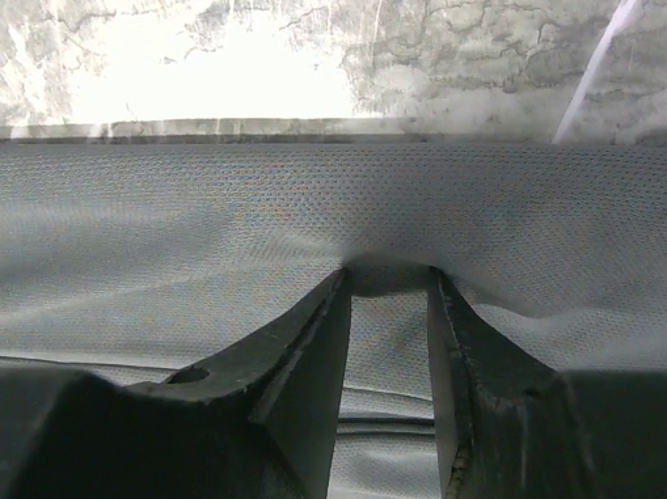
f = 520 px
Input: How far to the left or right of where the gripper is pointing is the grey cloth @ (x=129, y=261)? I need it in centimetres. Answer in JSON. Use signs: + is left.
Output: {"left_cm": 7.9}
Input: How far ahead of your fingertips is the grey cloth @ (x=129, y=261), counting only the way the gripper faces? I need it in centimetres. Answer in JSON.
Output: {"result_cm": 0.8}
